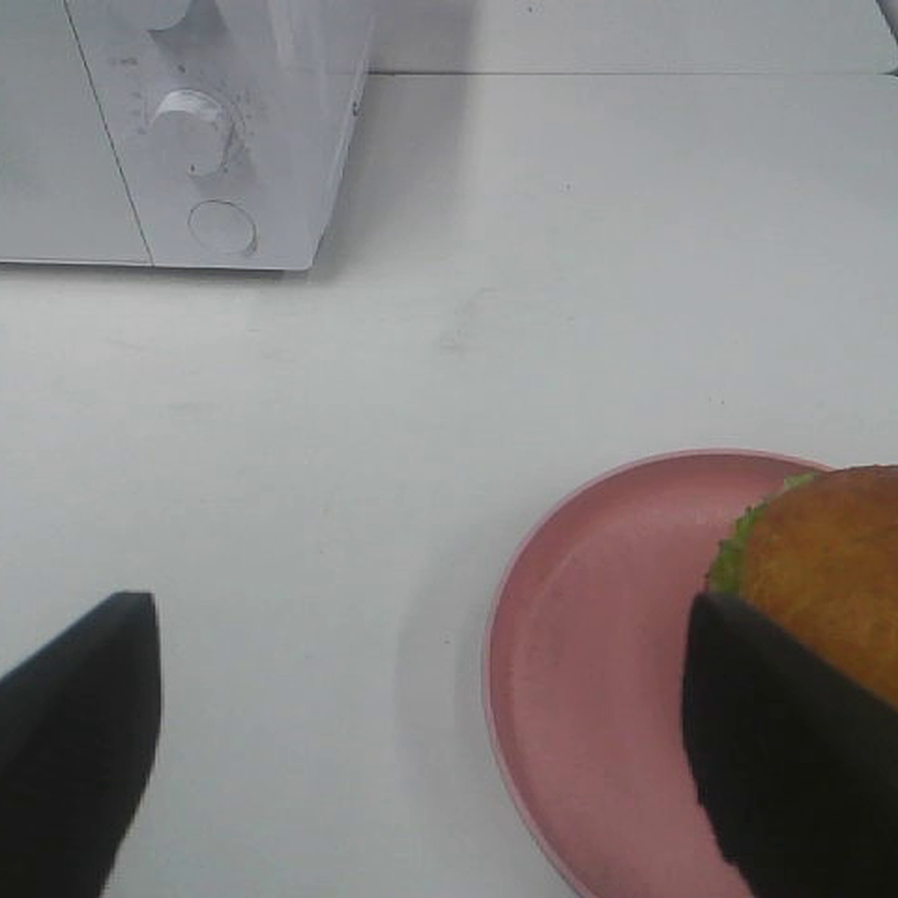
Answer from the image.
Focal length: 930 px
Prompt: The pink plate seen at x=603, y=655, left of the hand or right of it? Return JSON.
Response: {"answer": "right"}

Prompt: Estimate how far the burger seen at x=891, y=588 sits to the left or right of the gripper tips. Give it in m. Return JSON. Use signs: + is left.
Response: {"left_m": -0.142}

Prompt: How far forward must the end effector still travel before its fingertips draw level with the burger seen at x=891, y=588? Give it in m. Return JSON.
Response: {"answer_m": 0.140}

Prompt: the depth at the pink plate seen at x=603, y=655? Give it in m. Return JSON.
Response: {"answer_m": 0.375}

